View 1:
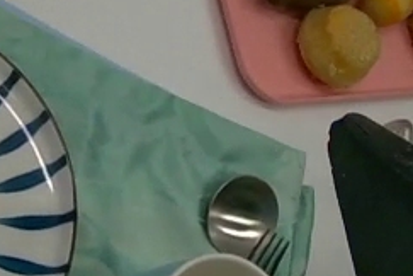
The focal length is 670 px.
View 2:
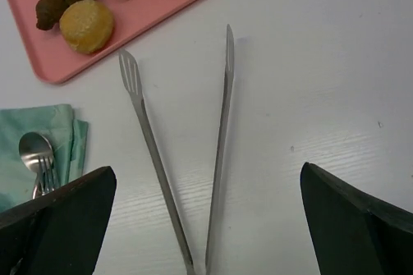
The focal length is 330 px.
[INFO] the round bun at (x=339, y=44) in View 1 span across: 62 millimetres.
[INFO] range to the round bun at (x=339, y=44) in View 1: 485 millimetres.
